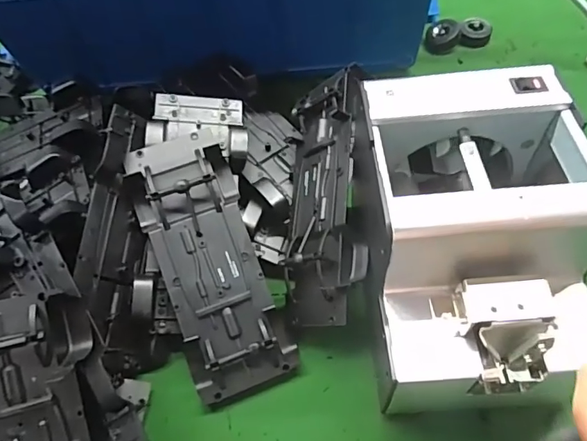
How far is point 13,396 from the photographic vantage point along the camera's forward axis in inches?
10.17

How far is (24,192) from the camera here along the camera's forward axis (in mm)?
381

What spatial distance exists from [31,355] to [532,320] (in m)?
0.276

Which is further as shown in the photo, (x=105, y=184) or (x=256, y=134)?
(x=256, y=134)

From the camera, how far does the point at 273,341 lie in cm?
32.9

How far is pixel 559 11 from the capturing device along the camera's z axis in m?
0.560

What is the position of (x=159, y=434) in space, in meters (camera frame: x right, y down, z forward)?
(-0.093, 0.149, 0.324)

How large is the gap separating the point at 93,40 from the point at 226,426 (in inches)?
14.02

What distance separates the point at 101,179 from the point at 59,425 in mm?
173

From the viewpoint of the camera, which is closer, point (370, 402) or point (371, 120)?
point (371, 120)

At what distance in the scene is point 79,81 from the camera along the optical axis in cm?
43.3

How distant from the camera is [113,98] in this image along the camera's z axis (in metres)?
0.443

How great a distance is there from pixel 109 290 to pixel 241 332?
0.334ft

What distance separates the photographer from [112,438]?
0.883 feet

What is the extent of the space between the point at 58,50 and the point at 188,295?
0.282m

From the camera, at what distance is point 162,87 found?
1.447ft

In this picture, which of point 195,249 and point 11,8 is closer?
point 195,249

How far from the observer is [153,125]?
375 mm

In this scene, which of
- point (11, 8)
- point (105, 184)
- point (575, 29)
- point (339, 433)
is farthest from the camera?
point (575, 29)

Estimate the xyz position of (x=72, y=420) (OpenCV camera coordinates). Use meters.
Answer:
(-0.124, 0.112, 0.261)

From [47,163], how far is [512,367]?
0.362 m

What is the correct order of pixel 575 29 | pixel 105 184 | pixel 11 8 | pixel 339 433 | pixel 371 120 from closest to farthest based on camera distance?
pixel 371 120
pixel 339 433
pixel 105 184
pixel 11 8
pixel 575 29

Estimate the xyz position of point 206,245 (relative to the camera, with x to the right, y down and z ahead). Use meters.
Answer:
(-0.065, 0.019, 0.347)
